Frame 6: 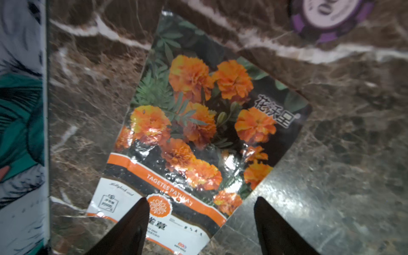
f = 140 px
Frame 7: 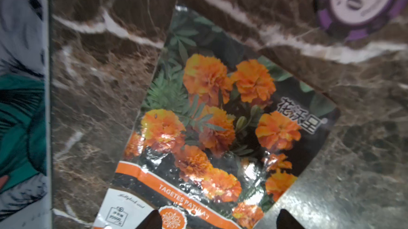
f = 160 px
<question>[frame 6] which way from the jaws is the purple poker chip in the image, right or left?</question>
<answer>right</answer>
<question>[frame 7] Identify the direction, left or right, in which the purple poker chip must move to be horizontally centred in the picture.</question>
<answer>left</answer>
